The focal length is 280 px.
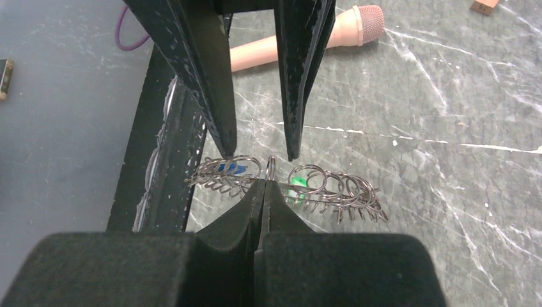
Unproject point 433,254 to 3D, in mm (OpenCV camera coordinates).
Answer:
(181, 118, 316)

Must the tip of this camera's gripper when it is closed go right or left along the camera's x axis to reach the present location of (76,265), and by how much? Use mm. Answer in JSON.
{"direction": "left", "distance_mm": 17}

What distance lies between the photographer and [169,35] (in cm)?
10.2

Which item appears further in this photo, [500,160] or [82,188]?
[82,188]

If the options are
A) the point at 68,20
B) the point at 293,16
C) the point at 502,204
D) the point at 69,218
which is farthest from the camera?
the point at 68,20

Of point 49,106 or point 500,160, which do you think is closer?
point 500,160

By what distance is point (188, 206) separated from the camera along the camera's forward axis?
383mm

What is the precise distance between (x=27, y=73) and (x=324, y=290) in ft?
2.143

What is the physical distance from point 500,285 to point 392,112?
22.6cm

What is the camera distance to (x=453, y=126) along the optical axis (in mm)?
340

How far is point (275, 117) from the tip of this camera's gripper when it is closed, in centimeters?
24.5

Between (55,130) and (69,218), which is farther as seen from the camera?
(55,130)

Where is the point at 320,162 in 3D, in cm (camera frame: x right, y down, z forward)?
(5.8, 1.4, 36.1)

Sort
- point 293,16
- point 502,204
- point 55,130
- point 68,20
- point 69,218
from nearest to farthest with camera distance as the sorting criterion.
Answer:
point 293,16
point 502,204
point 69,218
point 55,130
point 68,20

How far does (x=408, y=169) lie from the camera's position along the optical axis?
34.0 cm

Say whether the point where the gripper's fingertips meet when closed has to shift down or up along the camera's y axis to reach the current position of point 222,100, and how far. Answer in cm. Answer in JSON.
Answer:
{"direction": "up", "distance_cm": 4.2}

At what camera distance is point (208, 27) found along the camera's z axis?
0.116 m

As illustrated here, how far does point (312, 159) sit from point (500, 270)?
0.791 feet

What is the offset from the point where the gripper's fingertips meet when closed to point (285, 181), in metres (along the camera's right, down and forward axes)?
(0.018, 0.020, 0.215)

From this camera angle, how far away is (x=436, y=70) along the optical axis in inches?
14.08

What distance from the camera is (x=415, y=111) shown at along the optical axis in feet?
1.154

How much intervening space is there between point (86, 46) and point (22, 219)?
29.8 centimetres

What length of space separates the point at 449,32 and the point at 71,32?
60.6cm

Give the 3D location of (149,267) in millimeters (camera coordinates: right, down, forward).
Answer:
(-14, 13, 31)

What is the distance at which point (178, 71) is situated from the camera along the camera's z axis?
11.1cm

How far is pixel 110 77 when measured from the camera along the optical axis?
448 mm

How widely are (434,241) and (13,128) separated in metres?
0.664
